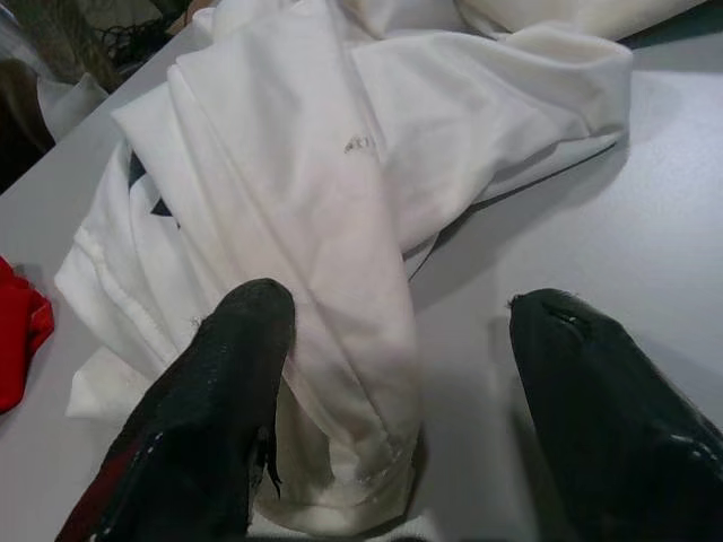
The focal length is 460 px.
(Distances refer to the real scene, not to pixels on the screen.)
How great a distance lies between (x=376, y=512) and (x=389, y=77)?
120 millimetres

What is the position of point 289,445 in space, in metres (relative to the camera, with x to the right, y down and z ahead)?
(-0.018, 0.040, 0.108)

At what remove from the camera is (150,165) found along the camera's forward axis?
0.457 feet

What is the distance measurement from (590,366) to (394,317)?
0.046m

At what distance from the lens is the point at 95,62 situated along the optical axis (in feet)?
3.204

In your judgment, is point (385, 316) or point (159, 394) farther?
point (385, 316)

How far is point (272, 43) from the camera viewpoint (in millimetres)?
148

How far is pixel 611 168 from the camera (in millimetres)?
133

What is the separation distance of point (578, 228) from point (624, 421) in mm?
76

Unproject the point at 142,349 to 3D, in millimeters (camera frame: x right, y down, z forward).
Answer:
(-72, 24, 147)

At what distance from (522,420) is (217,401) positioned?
0.073m

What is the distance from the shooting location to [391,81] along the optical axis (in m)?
0.141

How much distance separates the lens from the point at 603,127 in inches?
5.29

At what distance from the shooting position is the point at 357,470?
0.343 ft

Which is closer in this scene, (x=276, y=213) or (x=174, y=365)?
(x=174, y=365)

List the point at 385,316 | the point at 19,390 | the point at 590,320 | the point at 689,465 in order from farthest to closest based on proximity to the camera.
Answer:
the point at 19,390 → the point at 385,316 → the point at 590,320 → the point at 689,465

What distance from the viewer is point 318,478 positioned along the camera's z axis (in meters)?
0.106

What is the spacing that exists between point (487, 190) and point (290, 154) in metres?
0.059

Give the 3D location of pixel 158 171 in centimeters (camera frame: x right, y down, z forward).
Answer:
(-6.3, -3.1, 13.7)

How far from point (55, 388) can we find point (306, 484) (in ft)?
0.564

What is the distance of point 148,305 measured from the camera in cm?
14.4

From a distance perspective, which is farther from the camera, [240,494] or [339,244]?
[339,244]

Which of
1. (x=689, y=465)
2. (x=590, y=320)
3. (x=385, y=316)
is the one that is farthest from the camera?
(x=385, y=316)
